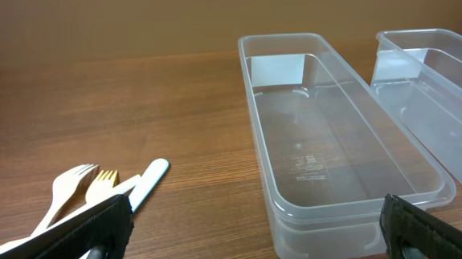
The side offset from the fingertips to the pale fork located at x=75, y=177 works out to 20 centimeters left.
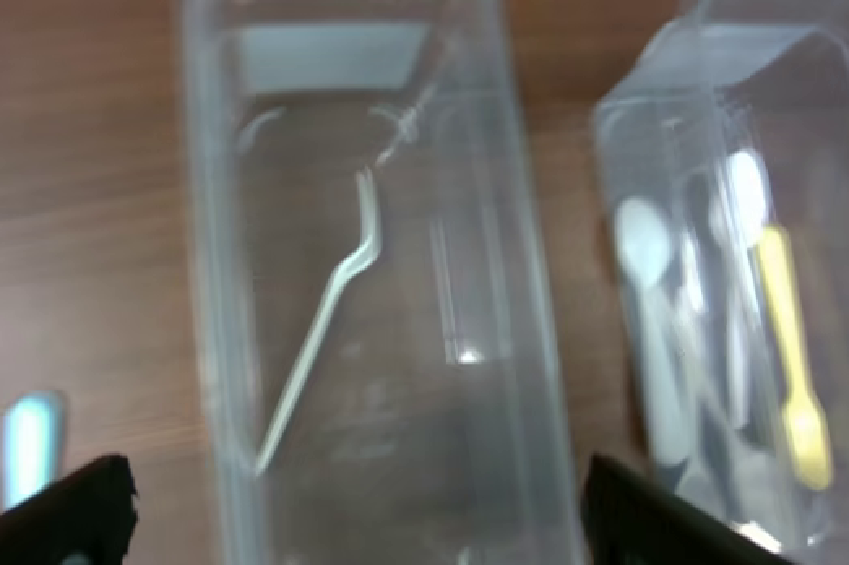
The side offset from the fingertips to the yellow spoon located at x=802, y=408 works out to 26 centimeters right.
